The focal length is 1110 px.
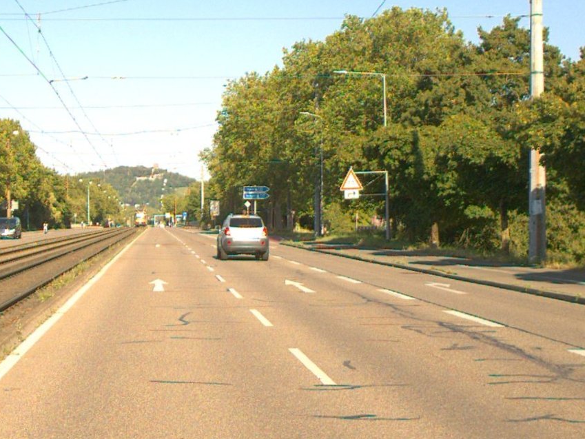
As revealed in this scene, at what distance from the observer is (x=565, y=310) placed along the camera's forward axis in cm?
1983

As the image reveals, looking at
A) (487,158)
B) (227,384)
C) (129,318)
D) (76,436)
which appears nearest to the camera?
(76,436)

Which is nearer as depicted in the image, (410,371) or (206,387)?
(206,387)

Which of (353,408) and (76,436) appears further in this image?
(353,408)

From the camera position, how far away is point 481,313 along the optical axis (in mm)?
19079

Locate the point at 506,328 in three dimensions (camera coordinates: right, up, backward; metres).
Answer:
(3.07, -1.49, -16.39)

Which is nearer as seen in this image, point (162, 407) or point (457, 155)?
point (162, 407)

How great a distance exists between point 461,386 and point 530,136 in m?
20.1

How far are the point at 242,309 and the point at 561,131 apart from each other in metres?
13.3

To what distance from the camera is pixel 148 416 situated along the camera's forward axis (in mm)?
8665

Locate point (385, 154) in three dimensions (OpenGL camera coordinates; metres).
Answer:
(4.01, 2.72, -49.16)

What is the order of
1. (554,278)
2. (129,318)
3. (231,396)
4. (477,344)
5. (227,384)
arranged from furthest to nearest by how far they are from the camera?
1. (554,278)
2. (129,318)
3. (477,344)
4. (227,384)
5. (231,396)

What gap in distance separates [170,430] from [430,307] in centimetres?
1233

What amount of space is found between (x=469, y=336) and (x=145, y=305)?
6736 millimetres

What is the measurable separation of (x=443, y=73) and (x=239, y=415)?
216ft

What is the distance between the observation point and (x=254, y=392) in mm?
9954

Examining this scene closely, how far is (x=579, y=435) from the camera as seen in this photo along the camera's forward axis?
825 centimetres

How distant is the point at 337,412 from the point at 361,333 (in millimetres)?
6299

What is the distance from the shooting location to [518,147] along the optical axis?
36.7 meters

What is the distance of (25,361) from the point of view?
38.7 ft

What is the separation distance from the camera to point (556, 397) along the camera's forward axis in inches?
395

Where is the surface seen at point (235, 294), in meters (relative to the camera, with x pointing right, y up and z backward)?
(-1.19, -1.49, -23.18)

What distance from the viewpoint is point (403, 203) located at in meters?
58.4
